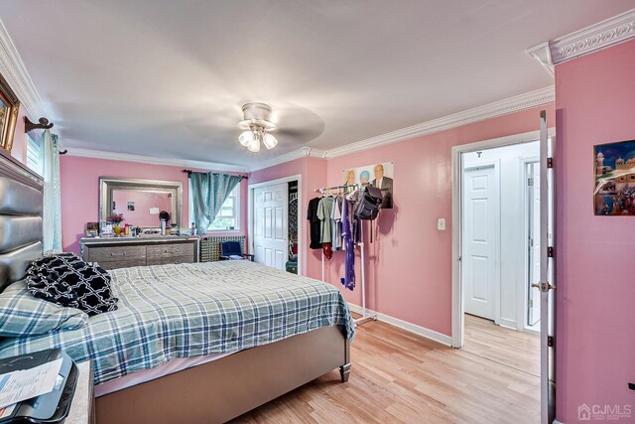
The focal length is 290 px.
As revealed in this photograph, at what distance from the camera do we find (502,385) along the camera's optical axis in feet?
7.47

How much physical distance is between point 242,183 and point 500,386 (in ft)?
16.4

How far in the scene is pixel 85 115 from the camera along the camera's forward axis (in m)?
2.84

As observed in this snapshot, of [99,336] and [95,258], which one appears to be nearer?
[99,336]

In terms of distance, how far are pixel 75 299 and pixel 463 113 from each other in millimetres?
3331

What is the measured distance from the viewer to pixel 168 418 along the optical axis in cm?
156

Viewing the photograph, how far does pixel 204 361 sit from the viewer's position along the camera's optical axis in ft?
5.53

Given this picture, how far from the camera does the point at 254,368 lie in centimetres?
187

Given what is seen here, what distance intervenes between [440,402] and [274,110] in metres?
2.72

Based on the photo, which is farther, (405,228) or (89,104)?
(405,228)

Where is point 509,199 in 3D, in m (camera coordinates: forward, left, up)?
(3.53, -2.36, 0.16)

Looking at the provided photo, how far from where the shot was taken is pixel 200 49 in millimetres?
1730

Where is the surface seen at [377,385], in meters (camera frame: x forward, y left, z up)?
(2.27, -0.48, -1.38)

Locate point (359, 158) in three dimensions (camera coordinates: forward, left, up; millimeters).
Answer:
(4016, -590, 749)

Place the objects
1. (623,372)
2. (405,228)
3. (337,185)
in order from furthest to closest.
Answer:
(337,185) → (405,228) → (623,372)

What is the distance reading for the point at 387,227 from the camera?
143 inches

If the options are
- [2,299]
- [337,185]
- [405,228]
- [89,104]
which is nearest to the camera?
[2,299]

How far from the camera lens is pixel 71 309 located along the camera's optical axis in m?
1.42

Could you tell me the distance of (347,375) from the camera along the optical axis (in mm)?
2348

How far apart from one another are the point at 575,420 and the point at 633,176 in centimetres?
143

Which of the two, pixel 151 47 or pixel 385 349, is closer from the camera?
pixel 151 47

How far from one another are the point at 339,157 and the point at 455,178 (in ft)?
5.97

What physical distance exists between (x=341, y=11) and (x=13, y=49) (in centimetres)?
198
